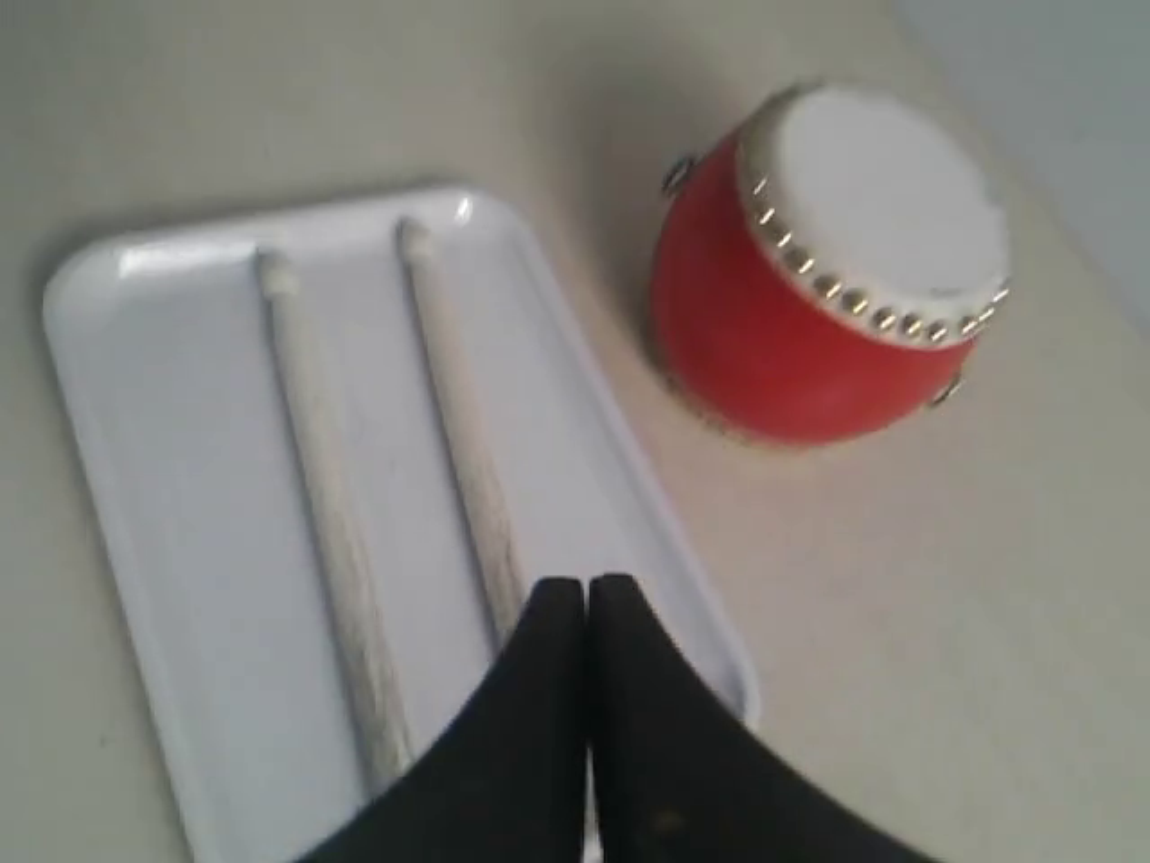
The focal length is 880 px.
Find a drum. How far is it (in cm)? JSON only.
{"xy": [827, 270], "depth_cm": 30.5}
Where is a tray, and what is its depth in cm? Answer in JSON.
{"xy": [160, 486], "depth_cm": 30.5}
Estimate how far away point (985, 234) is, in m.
0.335
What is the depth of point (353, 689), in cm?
29.4
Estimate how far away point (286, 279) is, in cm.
35.6
